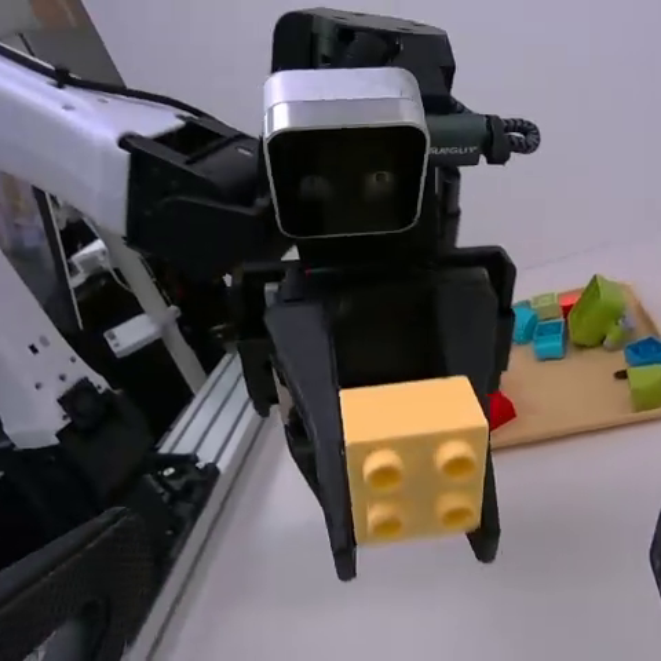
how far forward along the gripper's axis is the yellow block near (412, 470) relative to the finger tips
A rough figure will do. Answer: 1 inch.
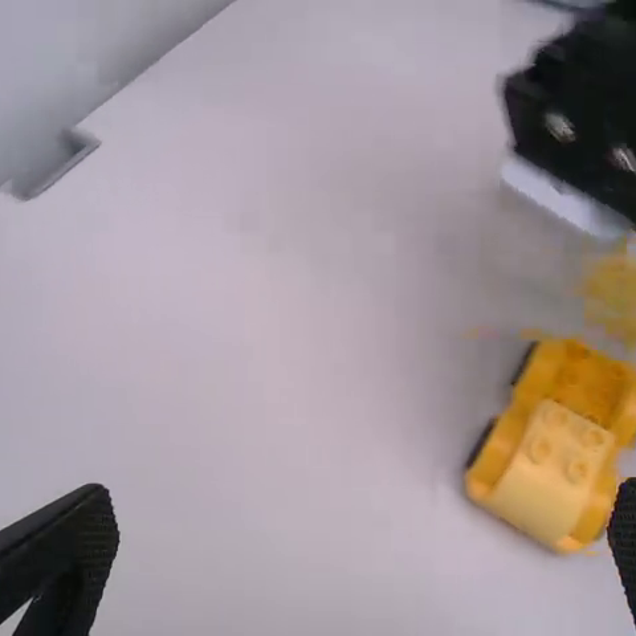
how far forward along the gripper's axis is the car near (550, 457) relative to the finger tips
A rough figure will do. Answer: 4 inches.
